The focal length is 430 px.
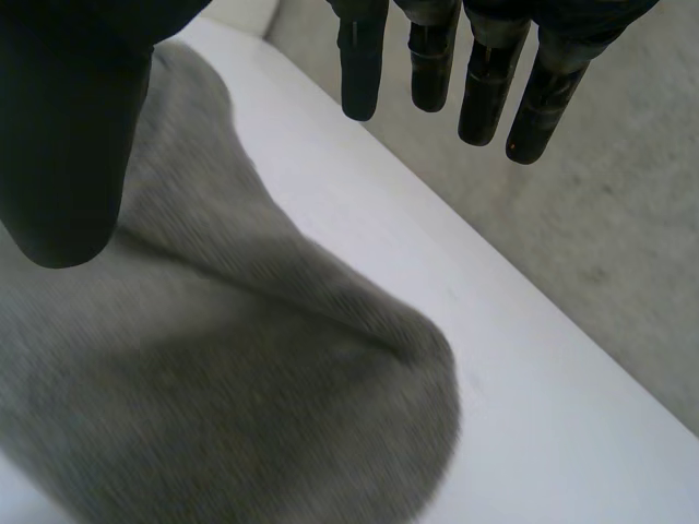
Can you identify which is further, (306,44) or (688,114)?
(306,44)

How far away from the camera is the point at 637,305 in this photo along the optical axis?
0.585 metres

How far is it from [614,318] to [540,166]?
0.241 m

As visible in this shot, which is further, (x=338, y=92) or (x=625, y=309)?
(x=338, y=92)

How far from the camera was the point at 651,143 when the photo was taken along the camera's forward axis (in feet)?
1.811

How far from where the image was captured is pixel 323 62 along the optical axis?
0.834 metres

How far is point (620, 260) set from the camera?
1.932 feet

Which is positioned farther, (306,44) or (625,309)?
(306,44)

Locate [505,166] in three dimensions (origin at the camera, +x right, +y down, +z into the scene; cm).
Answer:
(24.6, -14.2, 66.3)

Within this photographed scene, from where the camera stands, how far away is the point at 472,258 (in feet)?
2.001

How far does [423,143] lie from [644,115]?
315 mm

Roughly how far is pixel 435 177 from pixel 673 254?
0.352 m

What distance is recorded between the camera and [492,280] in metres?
0.594

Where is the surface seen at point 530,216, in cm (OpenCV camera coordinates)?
(28.0, -6.3, 65.1)

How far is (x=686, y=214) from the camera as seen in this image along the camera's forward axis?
0.541 meters

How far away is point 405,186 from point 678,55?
37.6 centimetres

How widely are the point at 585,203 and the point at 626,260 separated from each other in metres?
0.094

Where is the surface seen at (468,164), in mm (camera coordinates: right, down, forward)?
(198, -152, 696)

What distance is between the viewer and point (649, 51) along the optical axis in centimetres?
54.1

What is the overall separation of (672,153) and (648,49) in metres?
0.135

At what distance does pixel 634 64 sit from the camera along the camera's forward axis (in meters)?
0.552
